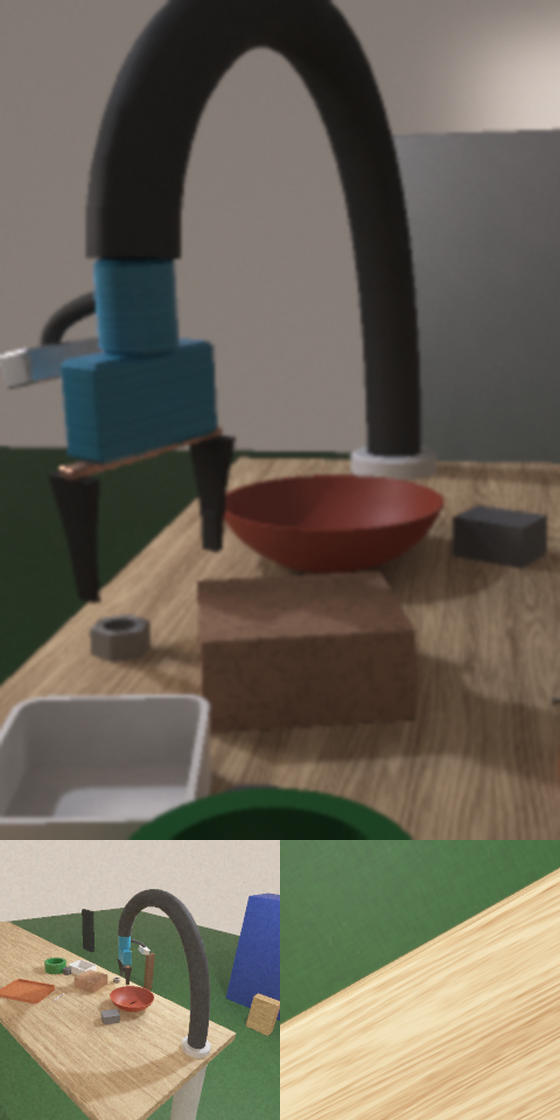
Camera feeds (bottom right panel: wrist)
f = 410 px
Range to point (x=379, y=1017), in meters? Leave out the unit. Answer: 0.15
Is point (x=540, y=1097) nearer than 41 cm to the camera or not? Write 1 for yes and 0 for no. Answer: 1
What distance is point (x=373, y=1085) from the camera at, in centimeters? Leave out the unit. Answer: 16
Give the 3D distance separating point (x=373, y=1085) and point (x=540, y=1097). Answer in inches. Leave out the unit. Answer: 3
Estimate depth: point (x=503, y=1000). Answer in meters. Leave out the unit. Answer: 0.16
